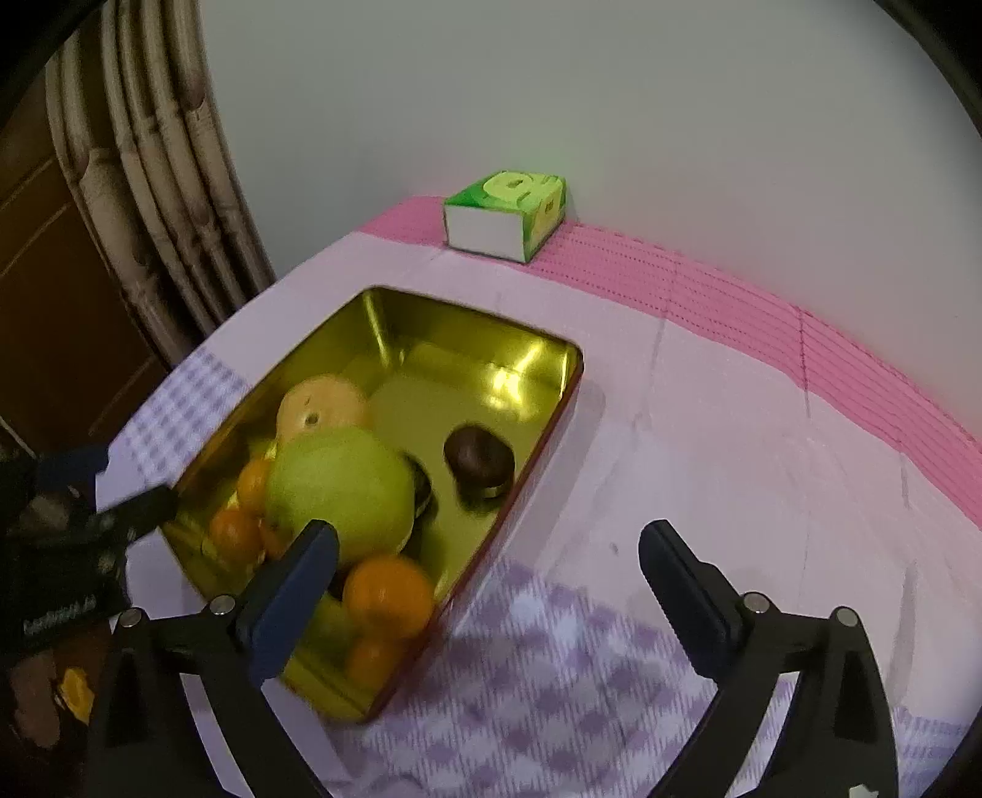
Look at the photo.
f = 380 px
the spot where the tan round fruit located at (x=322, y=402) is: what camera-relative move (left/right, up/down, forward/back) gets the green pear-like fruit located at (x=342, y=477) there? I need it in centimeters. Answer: 3.8 to the left; 3.2 up; 6.3 forward
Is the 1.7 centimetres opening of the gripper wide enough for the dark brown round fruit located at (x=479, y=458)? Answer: No
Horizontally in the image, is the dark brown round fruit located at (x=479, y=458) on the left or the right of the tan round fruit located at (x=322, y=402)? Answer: right
